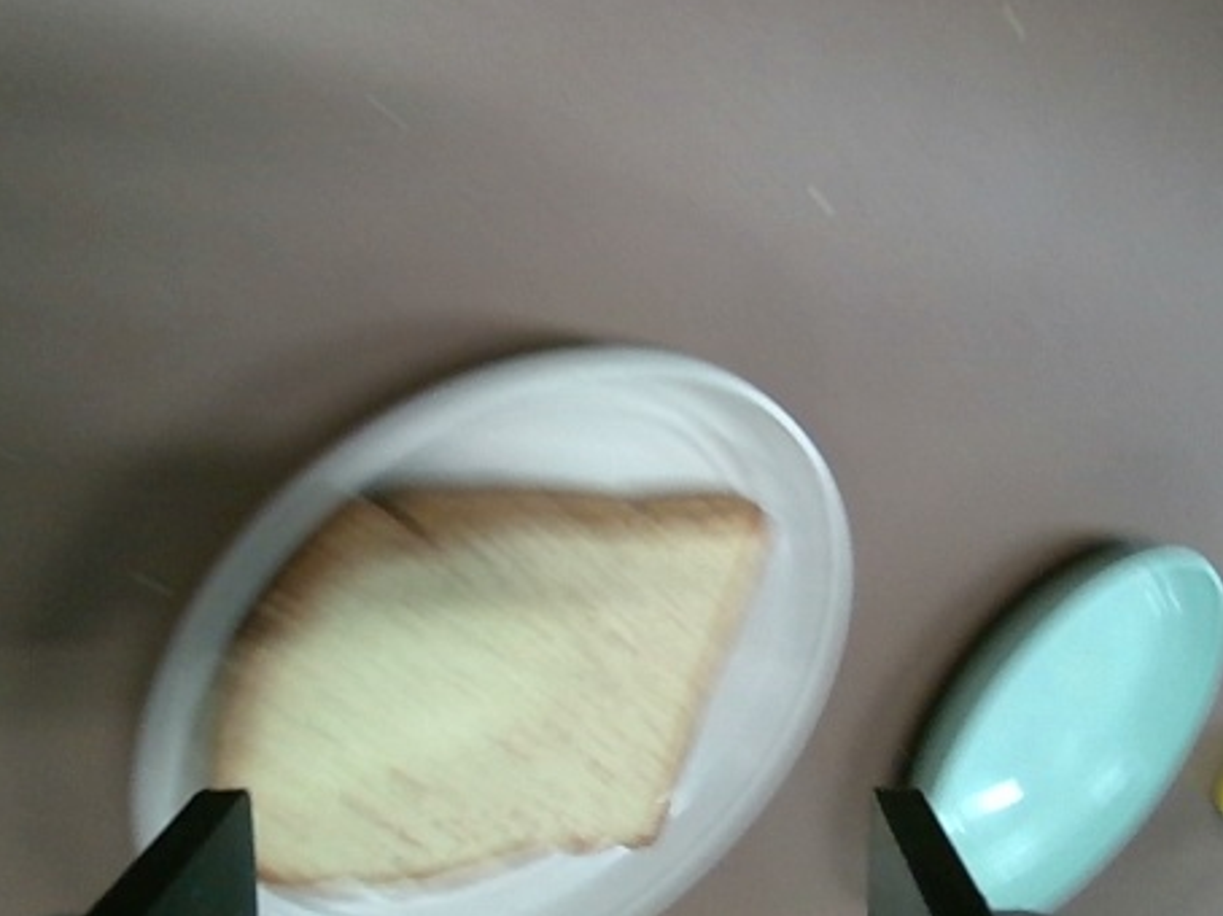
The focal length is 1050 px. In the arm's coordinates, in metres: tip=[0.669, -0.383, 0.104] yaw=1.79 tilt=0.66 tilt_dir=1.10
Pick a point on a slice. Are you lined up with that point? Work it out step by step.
Slice: at (475, 688)
Going straight down, the gripper lands at: (362, 523)
Gap right in the picture: about 0.020 m
Gap up in the picture: about -0.056 m
Picture right, in the arm's axes = (cos(yaw), sin(yaw)) = (cos(1.79), sin(1.79)) = (-0.217, 0.976)
Picture up, in the arm's axes = (-sin(yaw), cos(yaw)) = (-0.976, -0.217)
Move = gap right * picture right + gap up * picture up = 0.020 * (-0.217, 0.976) + (-0.056) * (-0.976, -0.217) = (0.050, 0.032) m
Target = tip + move = (0.669, -0.383) + (0.050, 0.032) = (0.719, -0.351) m
Length of the move = sqrt(0.050^2 + 0.032^2) = 0.059 m
Lined up (within 0.02 m)? 0.059 >= 0.02, so no
